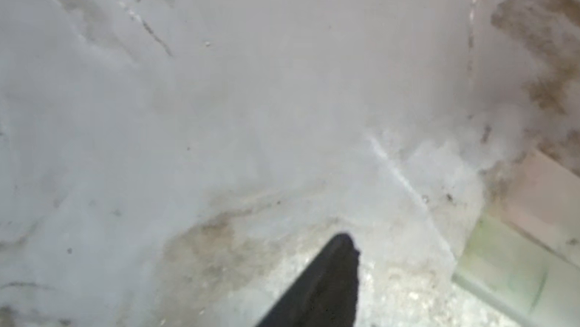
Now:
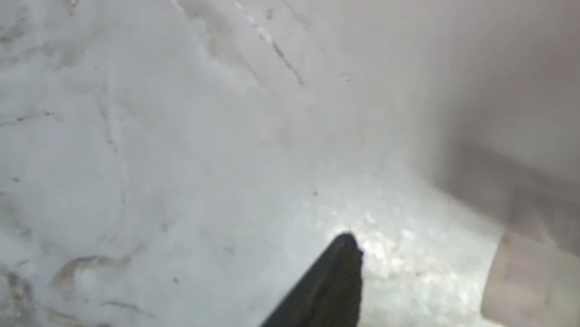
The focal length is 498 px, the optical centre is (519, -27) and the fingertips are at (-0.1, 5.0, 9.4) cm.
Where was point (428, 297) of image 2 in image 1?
[288, 221]
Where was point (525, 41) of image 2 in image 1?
out of view
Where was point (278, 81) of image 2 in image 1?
[149, 55]
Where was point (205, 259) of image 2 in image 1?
[95, 226]
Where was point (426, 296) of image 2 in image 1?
[287, 220]
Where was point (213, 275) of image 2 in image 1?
[103, 239]
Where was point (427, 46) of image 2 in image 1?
[272, 8]
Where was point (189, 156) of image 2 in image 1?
[75, 135]
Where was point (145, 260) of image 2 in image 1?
[40, 238]
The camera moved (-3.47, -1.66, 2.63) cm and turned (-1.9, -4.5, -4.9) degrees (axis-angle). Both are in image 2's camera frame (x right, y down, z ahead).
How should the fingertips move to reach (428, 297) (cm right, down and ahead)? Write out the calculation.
Match in image 1: (288, 221)
Lens distortion: small
Without the rotation = (288, 221) rotated by (1.9, 4.5, 4.9) degrees = (319, 175)
Shift in y = 175 − 297 = -122 px
Pixels from centre = 175 − (-27) = 202 px
Depth = (focal length × move down − pixels from centre × move ahead) ÷ shift = (498 × (-1.66) − 202 × 2.63) ÷ (-122) = (-826.68 − 531.26) ÷ (-122) = -1357.94 ÷ (-122) = 11.1 cm
Right of the camera ≈ -2.0 cm
Down from the camera ≈ 6.8 cm
From the fingertips = (right, down, depth) − fingertips = (-2.0, 6.8, 11.1) − (-0.1, 5.0, 9.4) = (-1.9, 1.8, 1.7) cm
Between the fingers? no
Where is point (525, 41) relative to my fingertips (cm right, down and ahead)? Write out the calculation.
Match in image 1: out of view, so can't triangulate
Depth by eye ≈ 10.4 cm
Right of the camera = (x − centre x) × depth ÷ focal length = (525 − 519) × 10.4 ÷ 498 = 0.1 cm
Down from the camera = (y − centre y) × depth ÷ focal length = (41 − (-27)) × 10.4 ÷ 498 = 1.4 cm
From the fingertips = (right, down, depth) − fingertips = (0.1, 1.4, 10.4) − (-0.1, 5.0, 9.4) = (0.2, -3.6, 1.0) cm
Between the fingers? no
